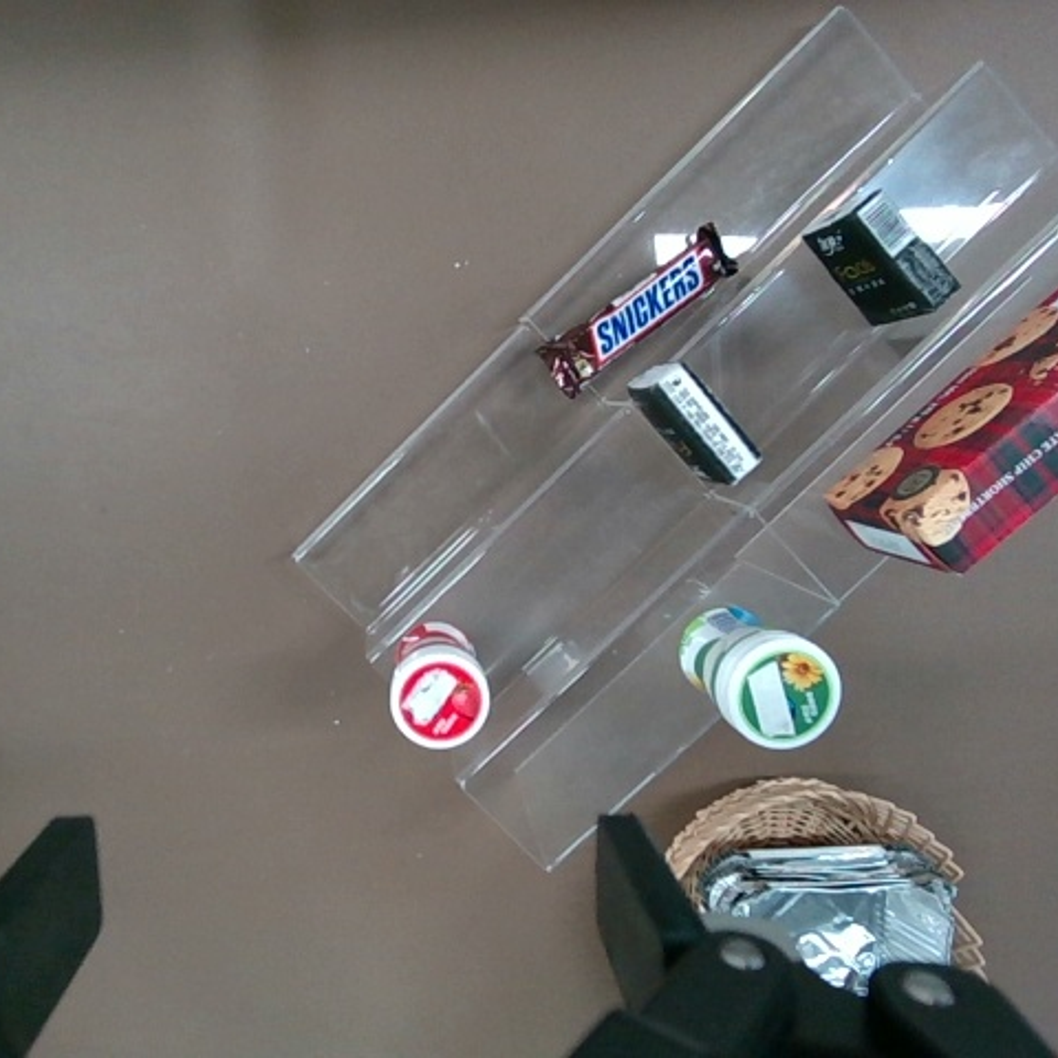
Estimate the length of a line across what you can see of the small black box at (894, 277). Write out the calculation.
True size ~ 6.6 cm
Endpoints: (844, 214), (924, 314)
Size in pixels = sqrt((924 - 844)**2 + (314 - 214)**2) = 128 px
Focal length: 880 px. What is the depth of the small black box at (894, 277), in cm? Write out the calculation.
Depth = focal length * true size / size in pixels = 880 * 6.6 / 128 = 45.4 cm
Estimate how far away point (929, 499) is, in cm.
37.5
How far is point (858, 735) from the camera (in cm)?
62.1
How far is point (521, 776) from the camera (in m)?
0.601
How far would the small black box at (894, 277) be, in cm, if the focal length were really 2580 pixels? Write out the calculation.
Depth = focal length * true size / size in pixels = 2580 * 6.6 / 128 = 133.0 cm
